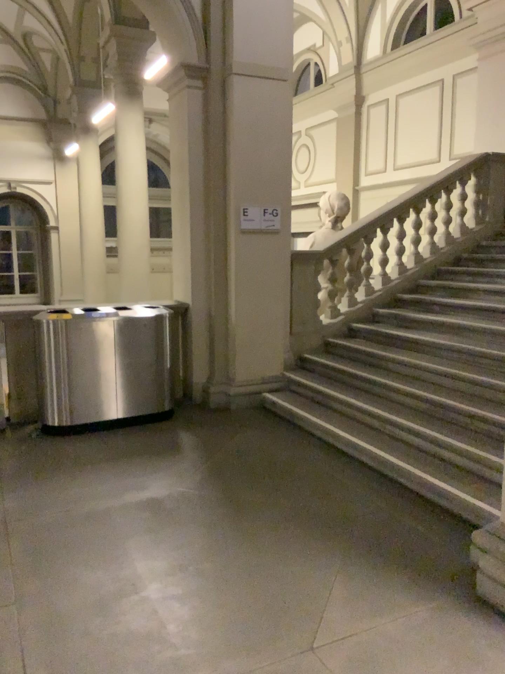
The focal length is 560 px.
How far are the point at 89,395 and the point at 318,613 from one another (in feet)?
9.68

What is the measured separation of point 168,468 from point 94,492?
1.87ft

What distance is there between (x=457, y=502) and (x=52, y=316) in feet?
10.8

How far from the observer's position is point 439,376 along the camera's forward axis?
15.2 ft

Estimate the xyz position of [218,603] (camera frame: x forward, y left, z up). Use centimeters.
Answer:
(246, 14, -119)

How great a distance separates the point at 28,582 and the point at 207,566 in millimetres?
831

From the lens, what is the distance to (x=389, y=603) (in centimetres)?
246

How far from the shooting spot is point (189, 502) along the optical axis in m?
3.42

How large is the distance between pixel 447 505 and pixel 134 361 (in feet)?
9.22

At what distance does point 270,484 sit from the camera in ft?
12.1

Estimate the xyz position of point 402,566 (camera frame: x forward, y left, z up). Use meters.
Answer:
(2.74, -0.73, -1.15)

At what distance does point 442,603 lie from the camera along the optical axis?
8.05 feet

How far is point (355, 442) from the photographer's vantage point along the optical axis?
4109 millimetres

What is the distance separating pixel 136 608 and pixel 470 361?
340 cm

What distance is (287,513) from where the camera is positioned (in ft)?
10.8

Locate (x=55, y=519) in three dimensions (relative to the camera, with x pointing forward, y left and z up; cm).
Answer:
(322, 112, -108)

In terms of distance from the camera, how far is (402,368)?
16.4 ft

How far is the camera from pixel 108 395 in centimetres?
482
